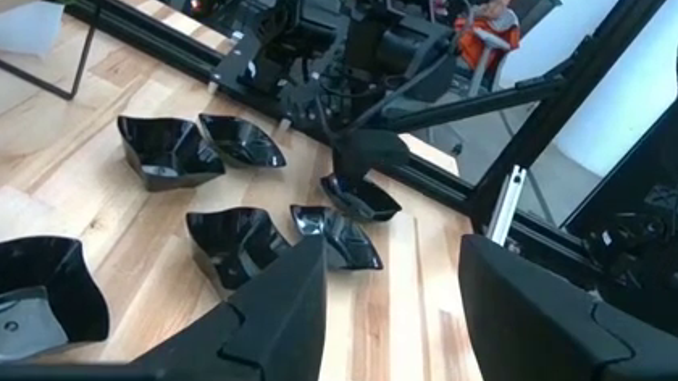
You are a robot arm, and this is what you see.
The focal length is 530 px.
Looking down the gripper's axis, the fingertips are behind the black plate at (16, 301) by 7.4 inches.
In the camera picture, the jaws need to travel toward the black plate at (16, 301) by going down.
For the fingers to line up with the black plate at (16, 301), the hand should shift 8.8 inches to the left.
